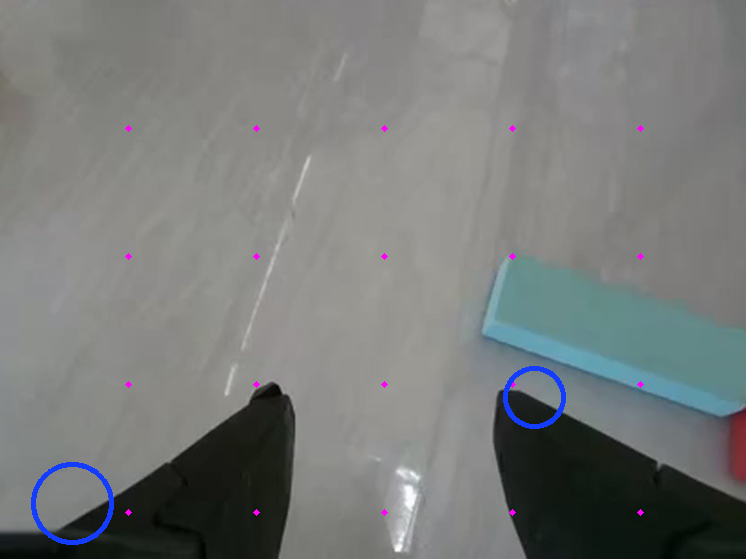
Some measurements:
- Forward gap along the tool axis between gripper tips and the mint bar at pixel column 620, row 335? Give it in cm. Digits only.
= 9.0
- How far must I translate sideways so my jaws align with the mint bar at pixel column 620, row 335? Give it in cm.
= right 8.5
